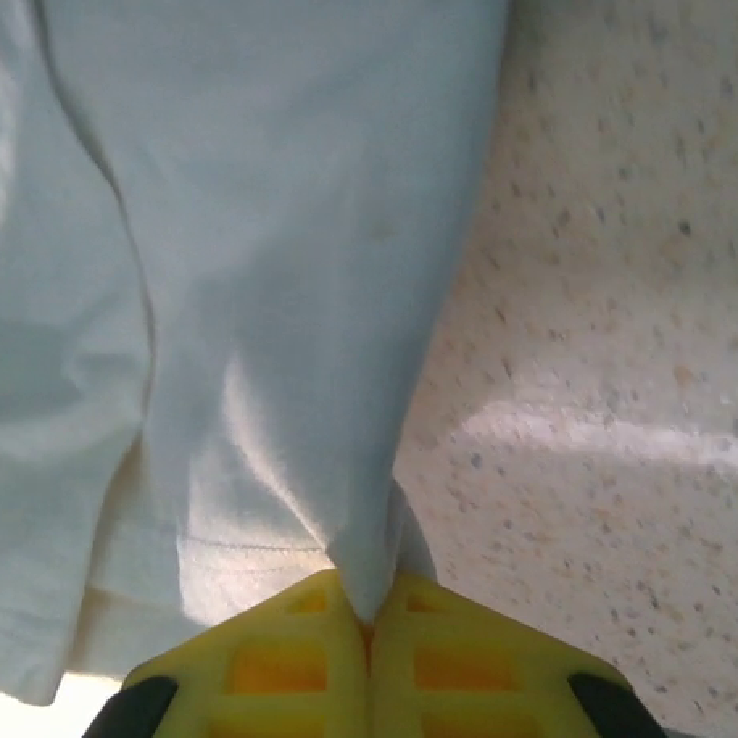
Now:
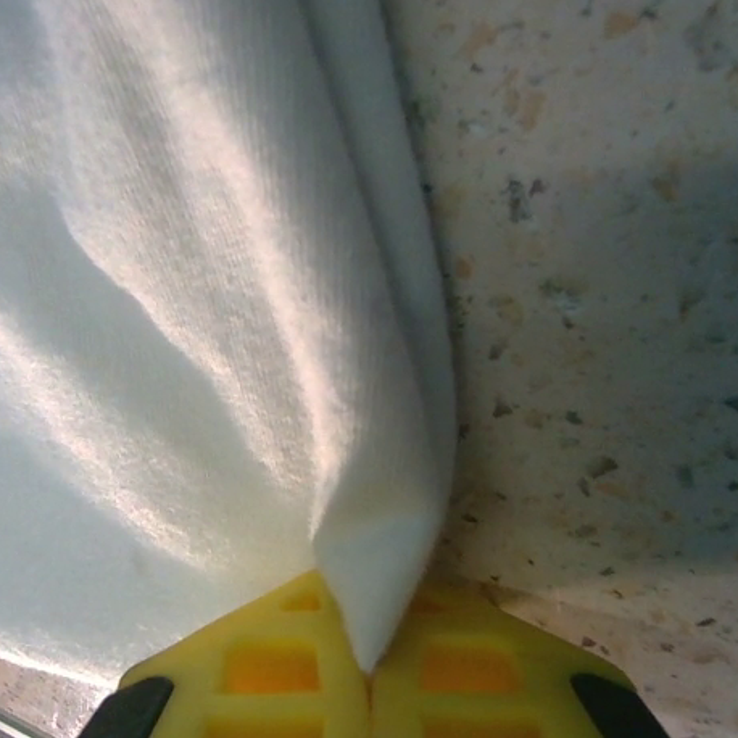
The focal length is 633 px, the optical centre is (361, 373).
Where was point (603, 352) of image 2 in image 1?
[565, 152]
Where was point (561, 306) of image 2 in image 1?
[548, 131]
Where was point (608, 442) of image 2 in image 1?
[566, 201]
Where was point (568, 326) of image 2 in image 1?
[550, 141]
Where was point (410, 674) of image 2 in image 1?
on the gripper
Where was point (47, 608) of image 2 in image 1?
[192, 378]
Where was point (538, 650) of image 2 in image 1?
on the gripper
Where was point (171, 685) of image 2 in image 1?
on the gripper
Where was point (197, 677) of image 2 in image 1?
on the gripper
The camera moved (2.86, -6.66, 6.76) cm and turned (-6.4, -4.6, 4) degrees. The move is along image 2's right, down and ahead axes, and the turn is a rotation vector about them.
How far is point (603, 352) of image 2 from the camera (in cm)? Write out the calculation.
Same point in image 1: (565, 152)
Lens distortion: small
Without the rotation = (565, 152) rotated by (6.4, 4.6, -4) degrees = (614, 44)
Parallax in y = 44 − 352 = -308 px
Pixels from centre = 44 − 373 = -329 px
Depth = (focal length × move down − pixels from centre × move ahead) ÷ parallax = (633 × (-6.66) − (-329) × 6.76) ÷ (-308) = (-4215.78 − (-2224.04)) ÷ (-308) = -1991.74 ÷ (-308) = 6.5 cm
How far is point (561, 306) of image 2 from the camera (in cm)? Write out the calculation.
Same point in image 1: (548, 131)
Lens distortion: small
Without the rotation = (548, 131) rotated by (6.4, 4.6, -4) degrees = (595, 22)
Parallax in y = 22 − 306 = -284 px
Pixels from centre = 22 − 373 = -351 px
Depth = (focal length × move down − pixels from centre × move ahead) ÷ parallax = (633 × (-6.66) − (-351) × 6.76) ÷ (-284) = (-4215.78 − (-2372.76)) ÷ (-284) = -1843.02 ÷ (-284) = 6.5 cm
